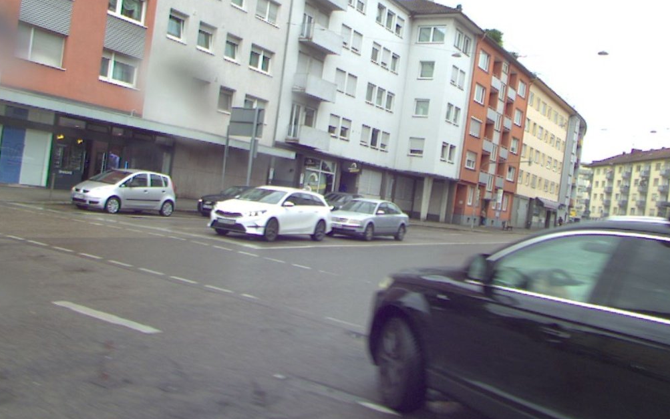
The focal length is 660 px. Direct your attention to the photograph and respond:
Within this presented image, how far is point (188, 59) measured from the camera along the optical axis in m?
32.5

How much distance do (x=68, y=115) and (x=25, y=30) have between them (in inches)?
139

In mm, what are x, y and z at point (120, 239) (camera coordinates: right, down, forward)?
(-4501, 600, 13719)

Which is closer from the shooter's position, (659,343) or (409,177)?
(659,343)

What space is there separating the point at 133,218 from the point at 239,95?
16521mm

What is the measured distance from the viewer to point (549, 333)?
389 centimetres

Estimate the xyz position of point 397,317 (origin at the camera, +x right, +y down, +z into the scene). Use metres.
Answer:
(0.52, 0.86, 5.52)

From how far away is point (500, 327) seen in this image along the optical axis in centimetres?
423

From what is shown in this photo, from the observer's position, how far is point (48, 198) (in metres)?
23.5

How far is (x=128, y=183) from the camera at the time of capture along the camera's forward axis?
2273 centimetres

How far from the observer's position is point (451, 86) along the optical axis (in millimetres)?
52362

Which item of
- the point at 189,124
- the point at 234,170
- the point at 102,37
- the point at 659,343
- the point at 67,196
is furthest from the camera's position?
the point at 234,170

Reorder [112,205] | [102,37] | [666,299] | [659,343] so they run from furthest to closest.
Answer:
[102,37], [112,205], [666,299], [659,343]

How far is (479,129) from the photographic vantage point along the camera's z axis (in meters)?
58.6

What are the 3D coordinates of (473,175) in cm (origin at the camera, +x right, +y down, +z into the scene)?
(1221, -294, 5845)

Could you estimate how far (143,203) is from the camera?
22870 mm

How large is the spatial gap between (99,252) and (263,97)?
27415 millimetres

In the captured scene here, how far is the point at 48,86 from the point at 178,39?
798cm

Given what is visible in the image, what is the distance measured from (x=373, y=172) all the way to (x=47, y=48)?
2889cm

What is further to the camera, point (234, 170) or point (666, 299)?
point (234, 170)

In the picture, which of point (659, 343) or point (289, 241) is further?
point (289, 241)

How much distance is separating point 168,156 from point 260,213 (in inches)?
654

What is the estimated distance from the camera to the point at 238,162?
36.9 meters
